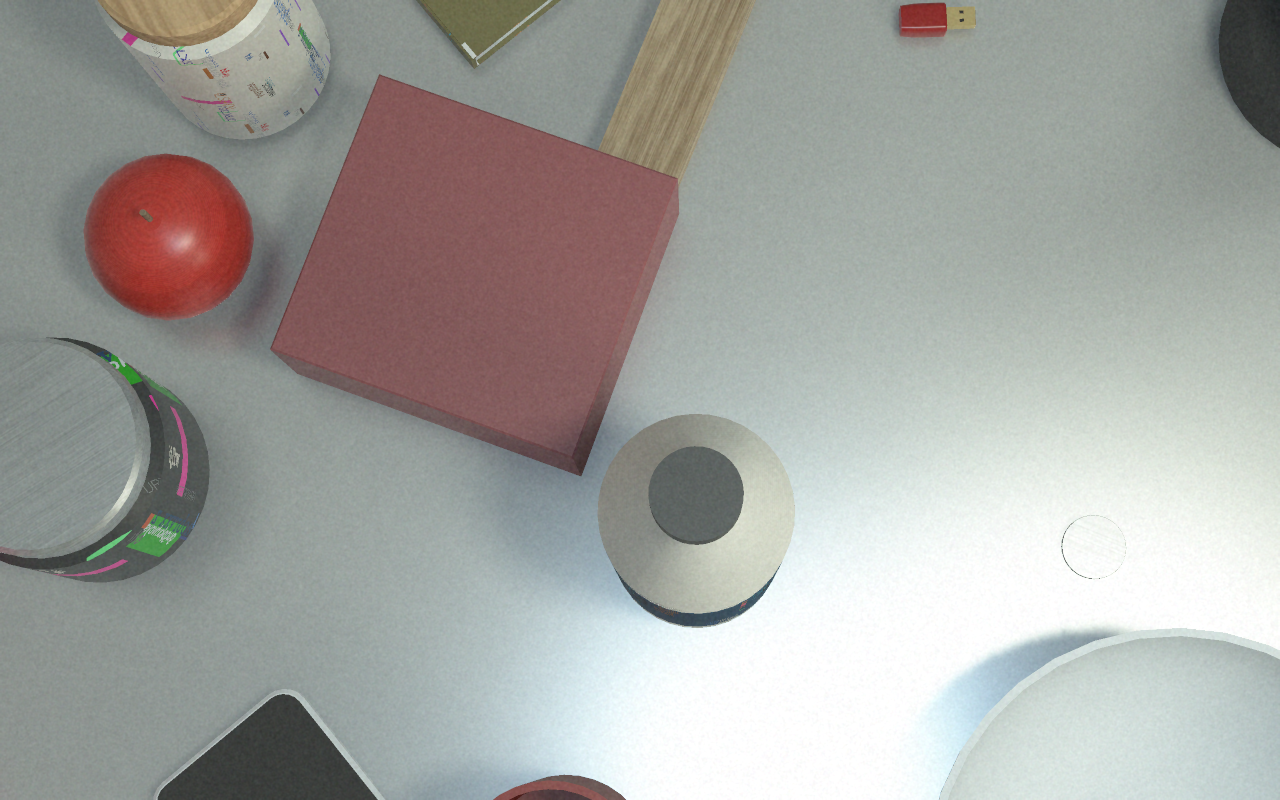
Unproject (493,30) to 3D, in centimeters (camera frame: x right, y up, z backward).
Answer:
(-6.0, 15.2, -86.1)

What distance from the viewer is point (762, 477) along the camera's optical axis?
0.697m

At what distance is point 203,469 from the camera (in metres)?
0.831

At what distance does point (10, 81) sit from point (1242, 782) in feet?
1.879

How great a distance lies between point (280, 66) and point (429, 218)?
0.082 metres

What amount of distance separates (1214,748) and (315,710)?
350mm

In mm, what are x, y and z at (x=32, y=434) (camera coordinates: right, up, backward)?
(-218, -12, -753)

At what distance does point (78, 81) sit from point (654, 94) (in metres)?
0.242

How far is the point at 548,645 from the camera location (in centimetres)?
83.3

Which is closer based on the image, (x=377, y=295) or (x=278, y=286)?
(x=377, y=295)

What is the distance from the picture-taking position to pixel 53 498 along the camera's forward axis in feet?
2.457

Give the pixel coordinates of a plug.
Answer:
[933, 19]

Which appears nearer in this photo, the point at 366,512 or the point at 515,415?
the point at 515,415

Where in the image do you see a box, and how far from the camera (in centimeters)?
(479, 274), 79.8 centimeters

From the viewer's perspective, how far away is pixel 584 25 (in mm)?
872

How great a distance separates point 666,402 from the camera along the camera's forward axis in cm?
84.7

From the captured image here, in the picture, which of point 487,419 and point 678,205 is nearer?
point 487,419

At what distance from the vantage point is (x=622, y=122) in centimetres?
84.5

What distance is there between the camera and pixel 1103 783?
81.5cm
